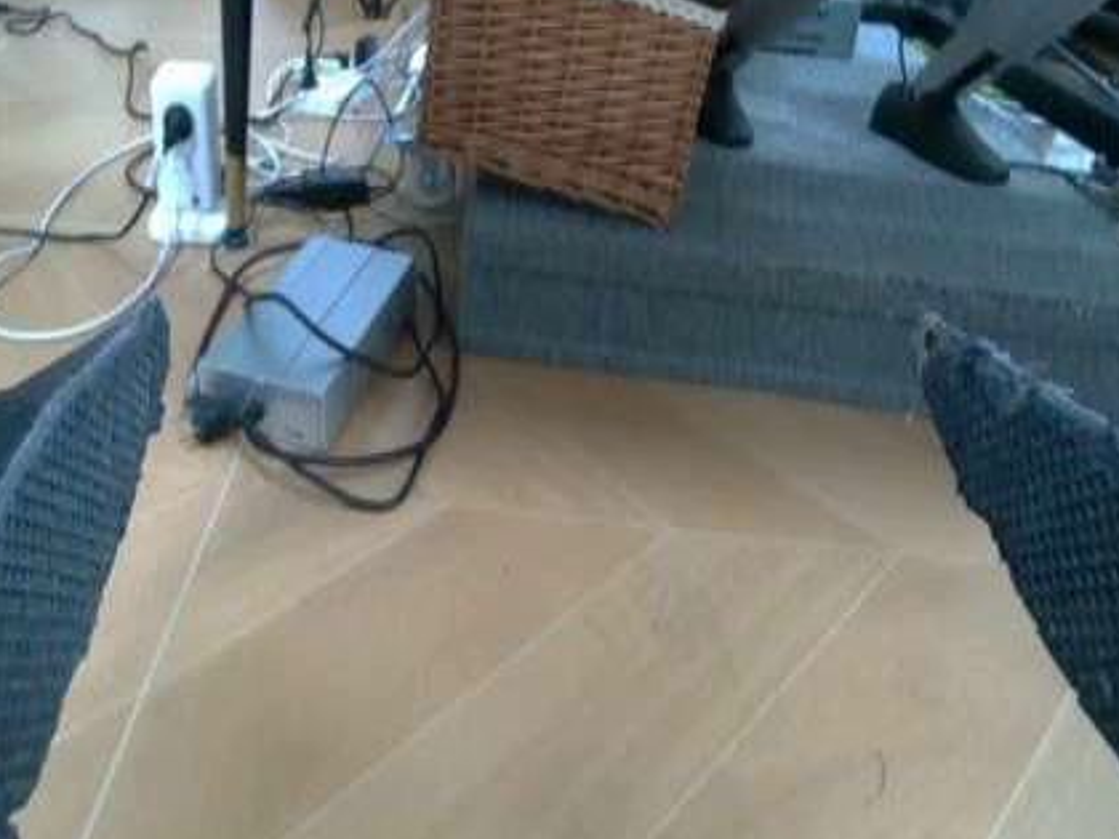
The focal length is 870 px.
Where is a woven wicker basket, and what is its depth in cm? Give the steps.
Pixel: (571, 67)
Opposite edges: (432, 39), (695, 118)
Size in pixels = √((695 - 432)² + (118 - 39)²) = 275 px
Physical size ≈ 28.0 cm
Distance = focal length × physical size / size in pixels = 870 × 28.0 / 275 = 88.6 cm
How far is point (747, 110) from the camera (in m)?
1.246
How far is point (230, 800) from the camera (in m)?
0.545
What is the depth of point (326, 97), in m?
1.492
